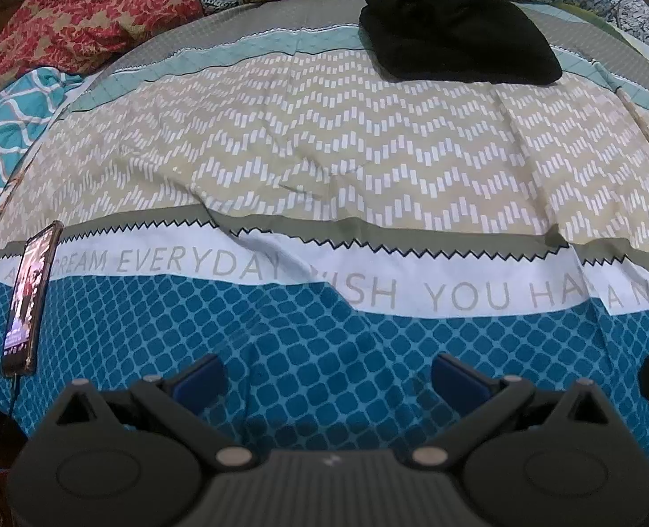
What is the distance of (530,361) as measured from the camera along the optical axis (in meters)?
0.149

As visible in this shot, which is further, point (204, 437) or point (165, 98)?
point (165, 98)

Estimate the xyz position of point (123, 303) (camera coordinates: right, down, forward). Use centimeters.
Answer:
(-14.1, 2.6, 20.0)

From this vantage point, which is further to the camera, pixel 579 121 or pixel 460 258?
pixel 579 121

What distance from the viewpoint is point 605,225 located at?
18.8 centimetres

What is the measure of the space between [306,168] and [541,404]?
0.715ft

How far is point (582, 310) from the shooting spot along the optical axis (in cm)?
14.9

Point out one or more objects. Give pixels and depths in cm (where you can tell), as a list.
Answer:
- pants (459, 35): 26.7 cm
- bed (324, 162): 24.6 cm
- phone (28, 297)

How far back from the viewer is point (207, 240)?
219 millimetres

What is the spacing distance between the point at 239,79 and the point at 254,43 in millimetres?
112

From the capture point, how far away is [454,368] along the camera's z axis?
119mm

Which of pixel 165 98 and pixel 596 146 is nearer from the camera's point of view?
pixel 596 146

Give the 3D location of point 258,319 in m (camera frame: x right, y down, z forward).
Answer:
(-0.038, 0.032, 0.184)

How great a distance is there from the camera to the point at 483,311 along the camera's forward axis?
17.8 cm

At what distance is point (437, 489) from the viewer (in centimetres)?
4.6

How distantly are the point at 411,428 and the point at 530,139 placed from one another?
0.864ft

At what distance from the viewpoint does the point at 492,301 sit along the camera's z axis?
179 millimetres

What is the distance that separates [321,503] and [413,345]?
141 mm
